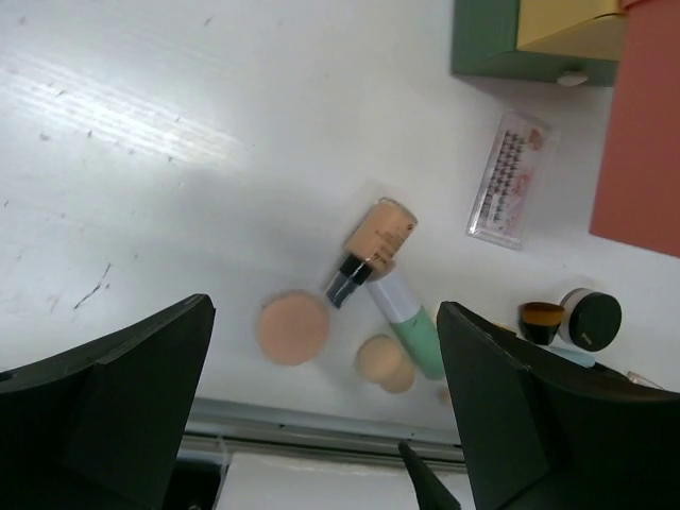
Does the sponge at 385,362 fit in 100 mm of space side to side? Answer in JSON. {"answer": true}
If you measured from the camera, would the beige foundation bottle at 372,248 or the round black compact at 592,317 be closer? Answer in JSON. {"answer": "beige foundation bottle"}
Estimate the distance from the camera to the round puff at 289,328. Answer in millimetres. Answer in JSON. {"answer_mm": 340}
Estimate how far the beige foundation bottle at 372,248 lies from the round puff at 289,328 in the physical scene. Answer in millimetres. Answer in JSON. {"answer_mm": 95}
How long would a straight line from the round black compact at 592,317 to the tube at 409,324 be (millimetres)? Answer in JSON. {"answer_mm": 207}
